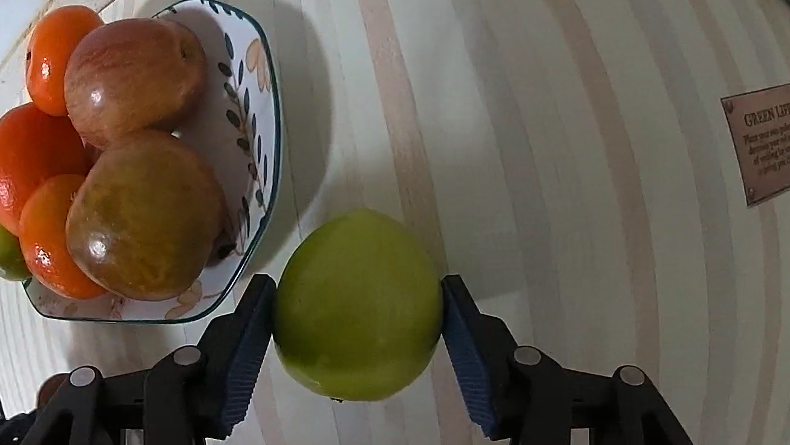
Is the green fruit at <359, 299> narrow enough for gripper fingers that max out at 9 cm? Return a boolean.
True
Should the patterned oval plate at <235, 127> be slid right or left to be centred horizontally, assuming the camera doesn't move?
Right.
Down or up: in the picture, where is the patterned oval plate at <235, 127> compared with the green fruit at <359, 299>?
Up.
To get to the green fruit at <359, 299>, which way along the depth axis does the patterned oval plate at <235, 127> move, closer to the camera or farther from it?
Closer.
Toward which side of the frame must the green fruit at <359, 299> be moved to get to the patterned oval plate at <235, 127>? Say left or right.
Left.
